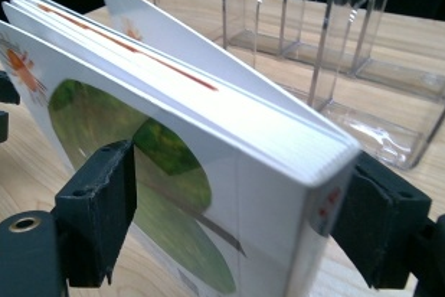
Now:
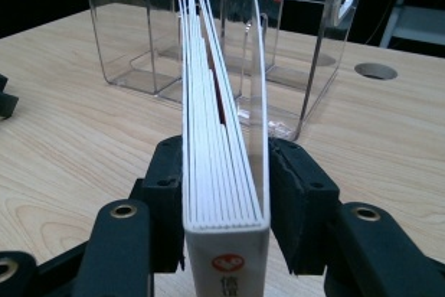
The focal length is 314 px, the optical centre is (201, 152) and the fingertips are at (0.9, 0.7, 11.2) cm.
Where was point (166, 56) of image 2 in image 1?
[235, 46]
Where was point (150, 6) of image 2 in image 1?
out of view
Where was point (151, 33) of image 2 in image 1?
[225, 18]
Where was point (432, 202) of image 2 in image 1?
out of view
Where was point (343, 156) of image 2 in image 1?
out of view
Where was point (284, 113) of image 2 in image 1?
[386, 125]
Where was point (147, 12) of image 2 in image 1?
out of view
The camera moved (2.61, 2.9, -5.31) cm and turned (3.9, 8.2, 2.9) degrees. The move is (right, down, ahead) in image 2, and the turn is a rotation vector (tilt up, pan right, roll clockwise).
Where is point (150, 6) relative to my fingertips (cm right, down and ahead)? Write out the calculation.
Match in image 1: out of view, so can't triangulate
Estimated depth ≈ 28.9 cm
Right of the camera = (x - centre x) · depth / focal length = (150 - 201) · 28.9 / 314 = -4.7 cm
Down from the camera = (y - centre y) · depth / focal length = (6 - 152) · 28.9 / 314 = -13.4 cm
From the fingertips = (right, down, depth) - fingertips = (-4.7, -13.4, 28.9) - (0.9, 0.7, 11.2) = (-5.6, -14.1, 17.7) cm
Would the fingertips close on that exact spot? no
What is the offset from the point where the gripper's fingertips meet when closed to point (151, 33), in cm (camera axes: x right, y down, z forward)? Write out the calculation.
Match in image 1: (225, 18)
Lens distortion: small
With the camera's turn undone = (225, 18) rotated by (-3.9, -8.2, -2.9) degrees = (174, 43)
Disparity in x = 174 - 151 = 23 px
Pixels from centre = 174 - 201 = -27 px
Depth = (focal length · move right - pixels from centre · move ahead) / disparity = (314 · 2.61 - (-27) · (-5.31)) / 23 = (819.54 - 143.37) / 23 = 676.17 / 23 = 29.4 cm
Right of the camera = (x - centre x) · depth / focal length = (151 - 201) · 29.4 / 314 = -4.7 cm
Down from the camera = (y - centre y) · depth / focal length = (33 - 152) · 29.4 / 314 = -11.1 cm
From the fingertips = (right, down, depth) - fingertips = (-4.7, -11.1, 29.4) - (0.9, 0.7, 11.2) = (-5.6, -11.8, 18.2) cm
Would the fingertips close on that exact spot? no
